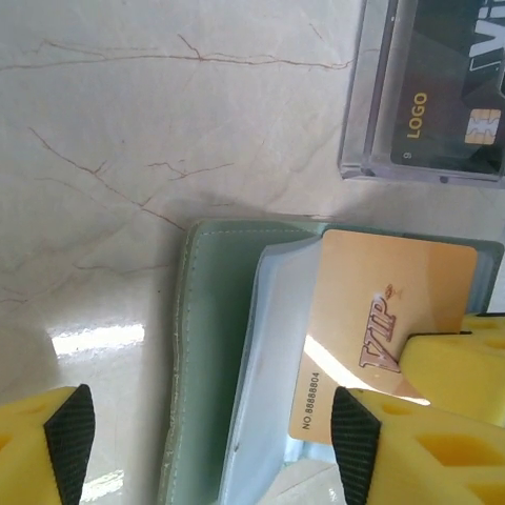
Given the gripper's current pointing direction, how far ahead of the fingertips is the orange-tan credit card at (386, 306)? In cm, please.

5.9 cm

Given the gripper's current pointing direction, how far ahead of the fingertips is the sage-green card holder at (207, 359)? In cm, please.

3.0 cm

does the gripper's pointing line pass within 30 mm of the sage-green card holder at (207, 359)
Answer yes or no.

yes

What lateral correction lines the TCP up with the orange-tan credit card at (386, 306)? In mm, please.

64 mm to the right

